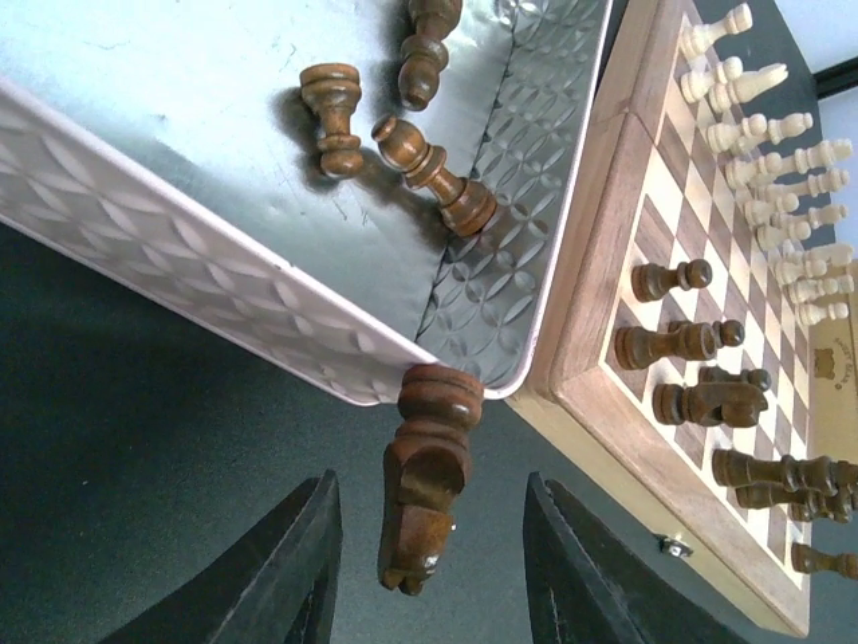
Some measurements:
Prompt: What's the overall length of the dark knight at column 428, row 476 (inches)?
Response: 1.5 in.

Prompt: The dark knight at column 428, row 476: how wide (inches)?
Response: 0.6 in.

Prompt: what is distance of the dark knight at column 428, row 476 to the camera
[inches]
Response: 3.5 in.

